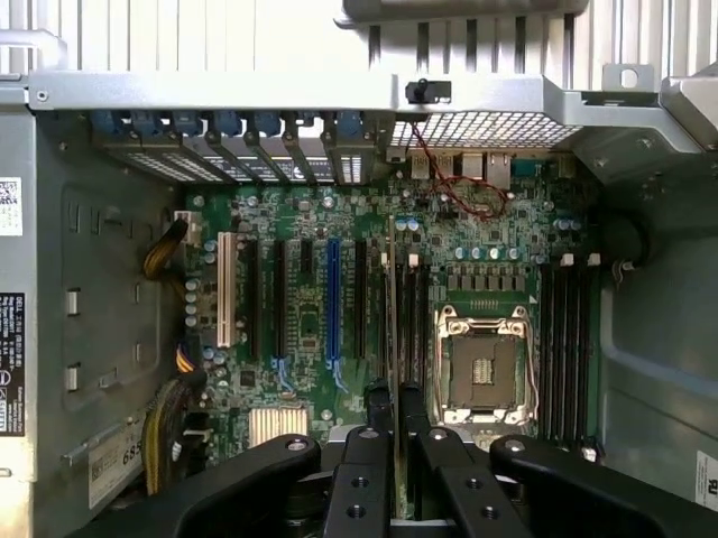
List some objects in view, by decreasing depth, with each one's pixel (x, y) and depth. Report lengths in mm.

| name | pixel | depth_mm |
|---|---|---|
| green motherboard | [301, 297] | 341 |
| red wire | [444, 183] | 335 |
| black yellow cable bundle | [184, 364] | 303 |
| black yellow cable bundle | [156, 261] | 272 |
| black yellow cable bundle | [165, 417] | 260 |
| metal computer case | [93, 349] | 236 |

